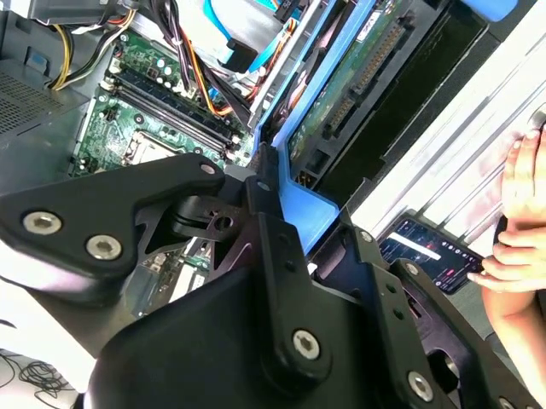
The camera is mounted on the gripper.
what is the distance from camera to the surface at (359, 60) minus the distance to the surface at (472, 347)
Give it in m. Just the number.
0.029
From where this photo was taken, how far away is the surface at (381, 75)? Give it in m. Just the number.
0.117
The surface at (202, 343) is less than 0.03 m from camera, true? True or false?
false
